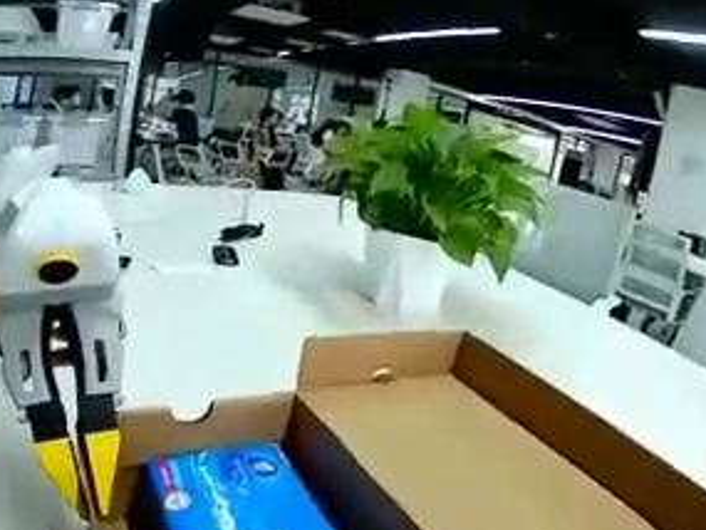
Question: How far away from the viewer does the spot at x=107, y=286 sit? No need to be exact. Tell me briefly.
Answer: 278 millimetres.

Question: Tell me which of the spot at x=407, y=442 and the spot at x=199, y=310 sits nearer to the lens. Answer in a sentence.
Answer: It's the spot at x=407, y=442.

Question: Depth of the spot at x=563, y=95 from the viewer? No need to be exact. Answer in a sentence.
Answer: That's 4888 millimetres.

